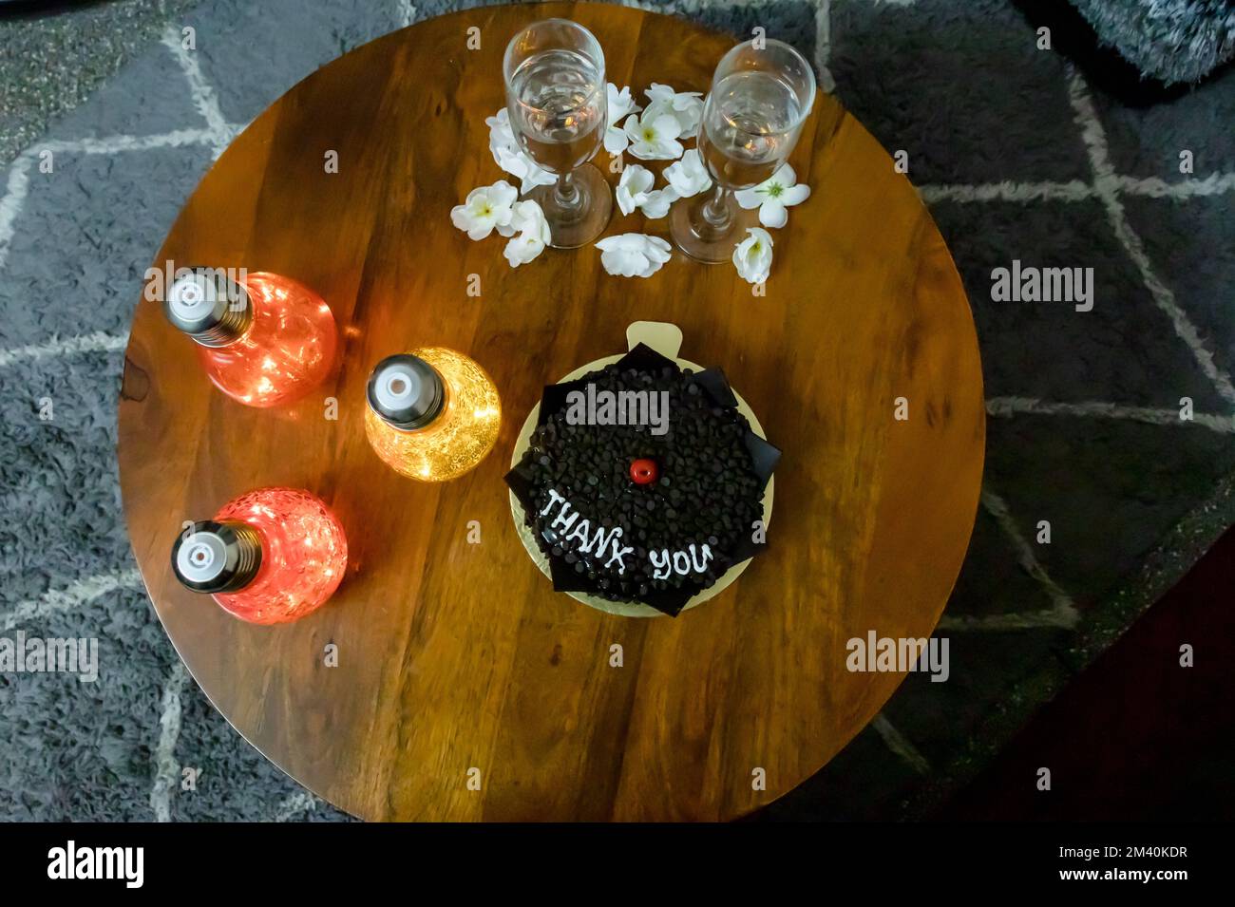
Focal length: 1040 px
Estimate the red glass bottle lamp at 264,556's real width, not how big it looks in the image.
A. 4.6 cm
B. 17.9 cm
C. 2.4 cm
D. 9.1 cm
D
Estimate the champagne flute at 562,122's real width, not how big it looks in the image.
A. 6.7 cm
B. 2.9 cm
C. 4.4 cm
A
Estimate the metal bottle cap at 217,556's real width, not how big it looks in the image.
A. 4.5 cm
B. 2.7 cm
A
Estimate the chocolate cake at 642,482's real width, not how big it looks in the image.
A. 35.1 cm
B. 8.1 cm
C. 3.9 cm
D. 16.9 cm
D
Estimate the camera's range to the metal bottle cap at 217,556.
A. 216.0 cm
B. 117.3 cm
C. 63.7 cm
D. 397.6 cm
C
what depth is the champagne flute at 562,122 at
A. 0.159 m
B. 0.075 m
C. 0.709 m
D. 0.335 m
C
